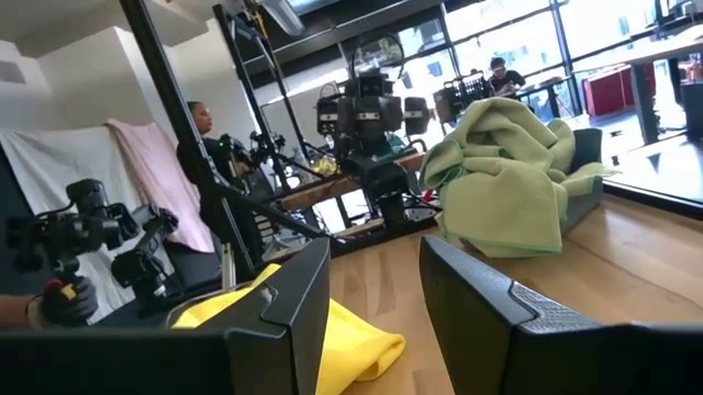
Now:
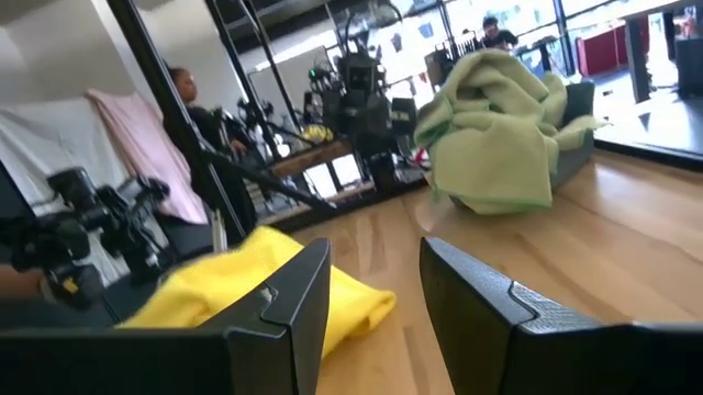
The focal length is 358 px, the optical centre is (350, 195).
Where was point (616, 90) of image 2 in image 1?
[624, 131]
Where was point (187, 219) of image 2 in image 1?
[194, 247]
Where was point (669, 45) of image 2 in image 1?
[675, 89]
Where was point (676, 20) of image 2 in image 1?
[680, 65]
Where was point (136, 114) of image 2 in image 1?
[152, 144]
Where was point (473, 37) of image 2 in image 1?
[481, 77]
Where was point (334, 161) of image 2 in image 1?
[343, 196]
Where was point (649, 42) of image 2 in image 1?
[655, 85]
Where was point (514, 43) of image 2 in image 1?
[521, 83]
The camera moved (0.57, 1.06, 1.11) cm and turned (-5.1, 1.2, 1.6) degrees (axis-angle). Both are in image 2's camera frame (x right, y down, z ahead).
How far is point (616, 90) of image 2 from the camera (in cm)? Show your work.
In image 1: (624, 131)
Lens distortion: small
Without the rotation = (624, 131) rotated by (5.1, -1.2, -1.6) degrees = (616, 91)
Disparity in y = 91 - 90 = 1 px, too small to triangulate
Depth ~ 374.7 cm
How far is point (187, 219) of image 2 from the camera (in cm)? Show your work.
In image 1: (194, 247)
Lens distortion: small
Without the rotation = (194, 247) rotated by (5.1, -1.2, -1.6) degrees = (188, 220)
Disparity in x = 188 - 187 = 1 px, too small to triangulate
Depth ~ 366.4 cm
